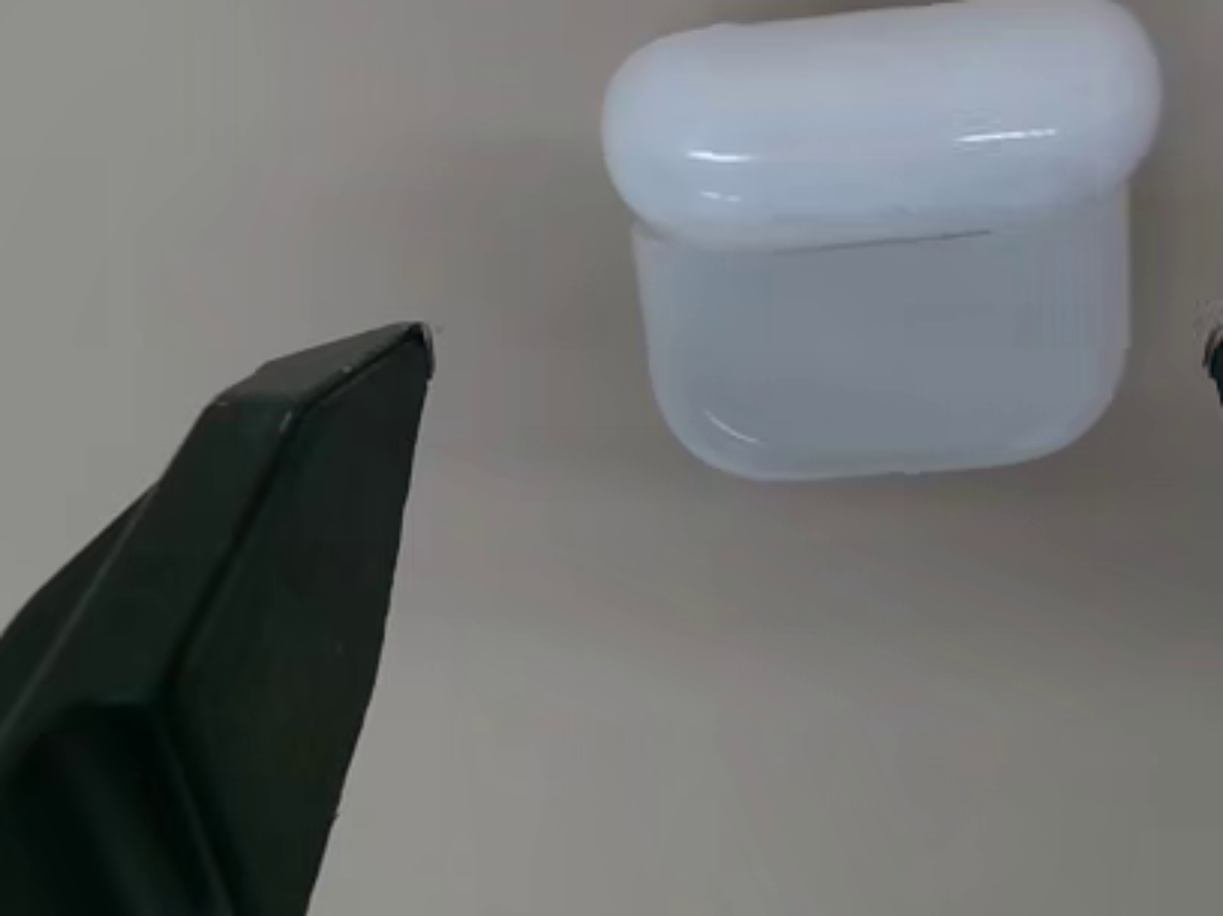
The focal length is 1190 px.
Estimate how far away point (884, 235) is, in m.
0.111
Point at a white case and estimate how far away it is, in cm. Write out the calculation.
Pixel: (881, 238)
Edge pixels: (638, 269), (1125, 216)
Size in the image = sqrt((1125 - 638)**2 + (269 - 216)**2) = 490 px
Actual size ~ 5.0 cm
Distance = focal length * actual size / size in the image = 1190 * 5.0 / 490 = 12.1 cm
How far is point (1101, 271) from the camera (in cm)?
11.9
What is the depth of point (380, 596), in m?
0.084
